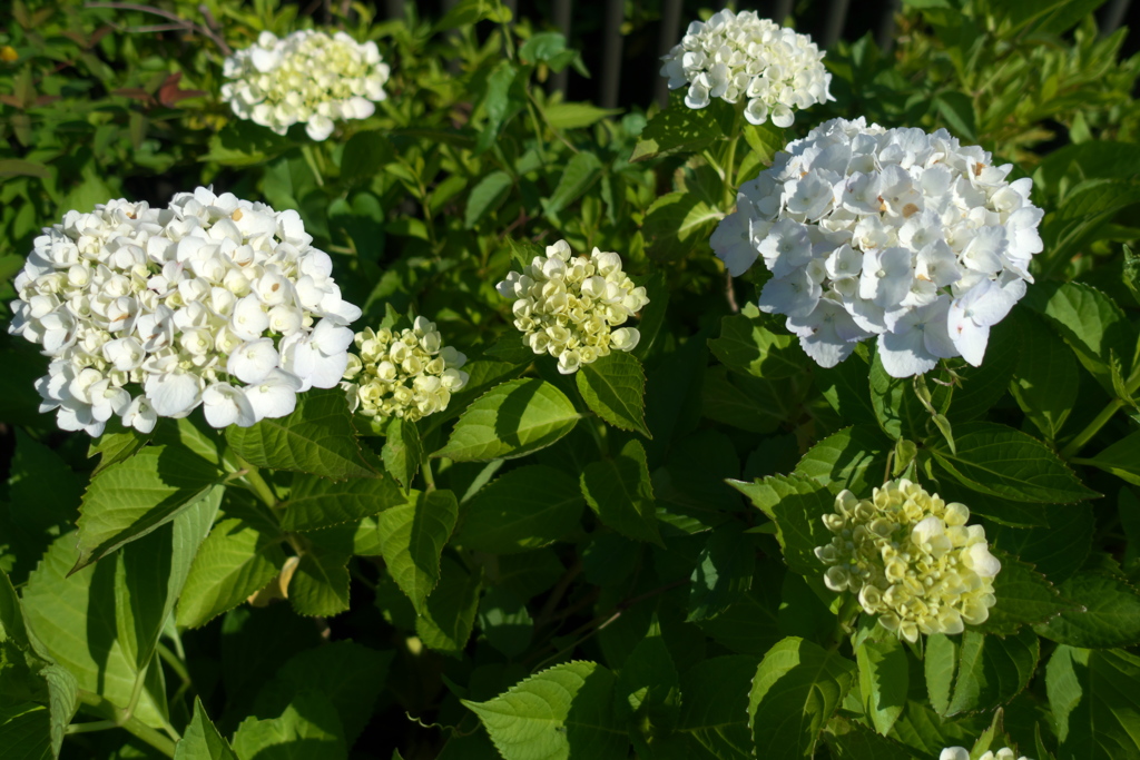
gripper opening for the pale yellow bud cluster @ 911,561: 8.5 cm
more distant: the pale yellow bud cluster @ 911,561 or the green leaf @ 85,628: The green leaf
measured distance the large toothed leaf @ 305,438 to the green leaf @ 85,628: 20.1 cm
